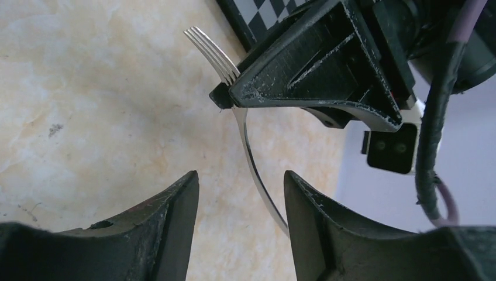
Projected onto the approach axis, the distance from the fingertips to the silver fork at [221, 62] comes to 4.2cm.
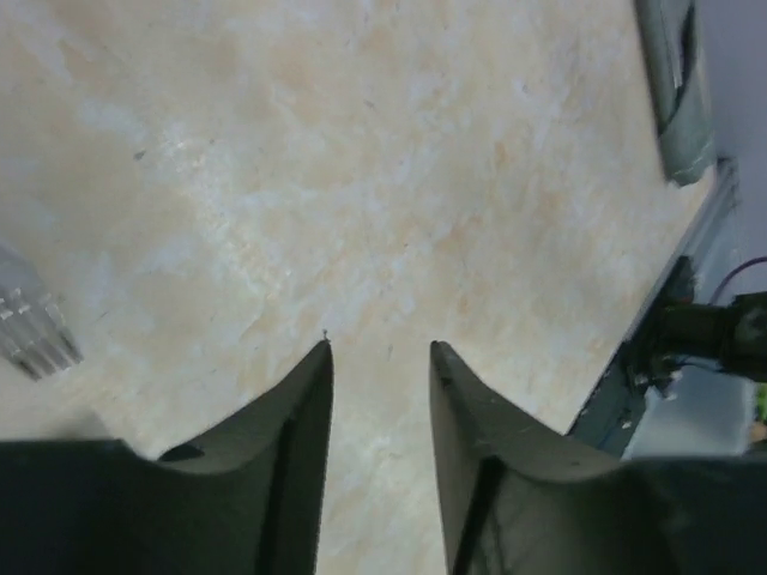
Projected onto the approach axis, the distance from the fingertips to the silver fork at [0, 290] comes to 3.6cm.
